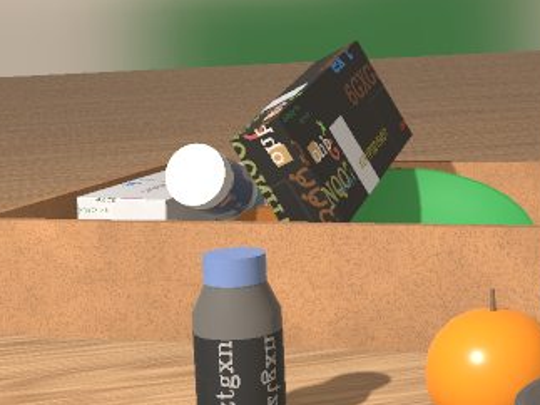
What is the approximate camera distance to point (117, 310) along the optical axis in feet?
2.528

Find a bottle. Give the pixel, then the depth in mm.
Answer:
[211,183], 806 mm

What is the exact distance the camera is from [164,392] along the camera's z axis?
658 mm

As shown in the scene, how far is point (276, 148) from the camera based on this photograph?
2.437ft

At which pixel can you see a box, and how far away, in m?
(325, 141), 0.771 m

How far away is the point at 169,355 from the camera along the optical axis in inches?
28.70

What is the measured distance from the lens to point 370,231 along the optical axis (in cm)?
70.2
